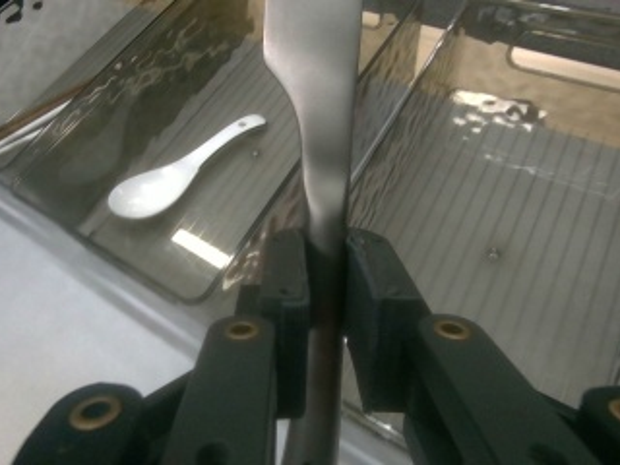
Relative to the camera, the table knife near column 316, row 117 sits at a depth of 9.3cm.
In this image, the depth of the spot at pixel column 413, row 341 is roughly 7.2cm.
The spot at pixel column 504, row 256 sits 26.5cm from the camera.
Out of the spot at pixel column 386, row 388 and the spot at pixel column 219, row 188, closest to the camera is the spot at pixel column 386, row 388.
Between the spot at pixel column 413, row 341 and the table knife near column 316, row 117, the distance is 5.1cm.
Between the spot at pixel column 4, row 318 and the spot at pixel column 163, row 146, the object deeper in the scene is the spot at pixel column 163, row 146.
The segment joining the spot at pixel column 504, row 256 and the spot at pixel column 386, row 388 has a length of 21.6cm.
The Euclidean distance from the spot at pixel column 4, row 318 to the spot at pixel column 219, row 188 measures 17.8cm.
